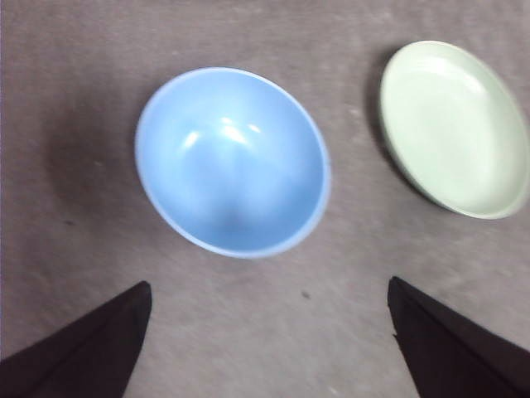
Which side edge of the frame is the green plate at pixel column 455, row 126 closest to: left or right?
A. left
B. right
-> B
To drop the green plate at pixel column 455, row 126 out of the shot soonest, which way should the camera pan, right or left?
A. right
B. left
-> B
